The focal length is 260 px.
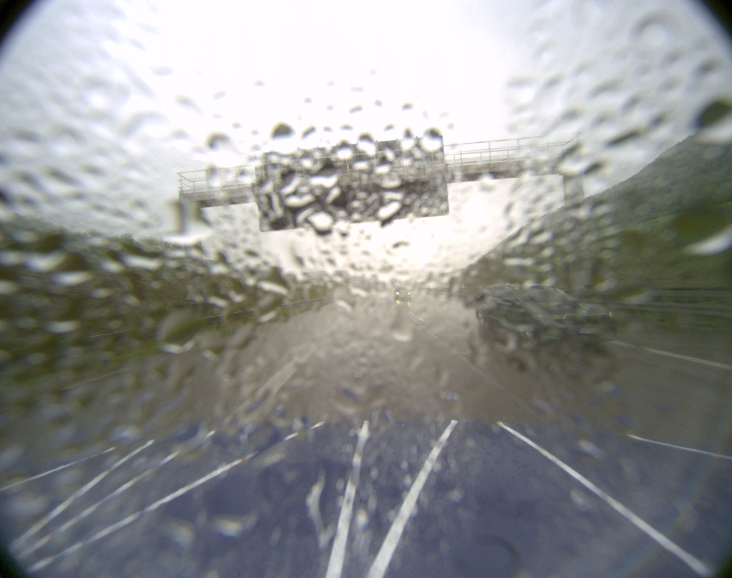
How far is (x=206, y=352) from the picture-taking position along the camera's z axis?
723 cm

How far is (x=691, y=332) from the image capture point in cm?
810

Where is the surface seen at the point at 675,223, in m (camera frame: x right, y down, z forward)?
(48.90, -10.23, 40.57)

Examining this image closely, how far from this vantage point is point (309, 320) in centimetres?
1417

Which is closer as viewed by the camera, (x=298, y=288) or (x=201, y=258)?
(x=201, y=258)

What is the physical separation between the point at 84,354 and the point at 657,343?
1634cm

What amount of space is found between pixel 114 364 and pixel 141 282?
10128 millimetres

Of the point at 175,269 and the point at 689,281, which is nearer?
the point at 175,269

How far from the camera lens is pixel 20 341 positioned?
23.3ft

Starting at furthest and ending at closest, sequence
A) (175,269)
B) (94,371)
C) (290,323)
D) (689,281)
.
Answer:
(689,281), (175,269), (290,323), (94,371)

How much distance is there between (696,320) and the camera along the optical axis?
26.7 ft

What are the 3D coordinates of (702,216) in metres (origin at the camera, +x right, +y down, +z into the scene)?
(46.68, -9.97, 35.54)

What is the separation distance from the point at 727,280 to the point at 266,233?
40523 millimetres

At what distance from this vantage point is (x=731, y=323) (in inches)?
293

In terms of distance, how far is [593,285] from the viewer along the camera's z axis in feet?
43.3

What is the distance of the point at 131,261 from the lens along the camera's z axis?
632 inches

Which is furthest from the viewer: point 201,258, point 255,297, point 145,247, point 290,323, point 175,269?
point 255,297

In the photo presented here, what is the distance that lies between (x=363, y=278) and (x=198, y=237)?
10.8 meters

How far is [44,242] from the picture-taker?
12.2 metres

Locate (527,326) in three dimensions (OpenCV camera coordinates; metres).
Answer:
(5.23, 1.21, 8.30)

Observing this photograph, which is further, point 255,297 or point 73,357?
point 255,297

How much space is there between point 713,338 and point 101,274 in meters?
23.9

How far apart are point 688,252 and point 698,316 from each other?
129 ft
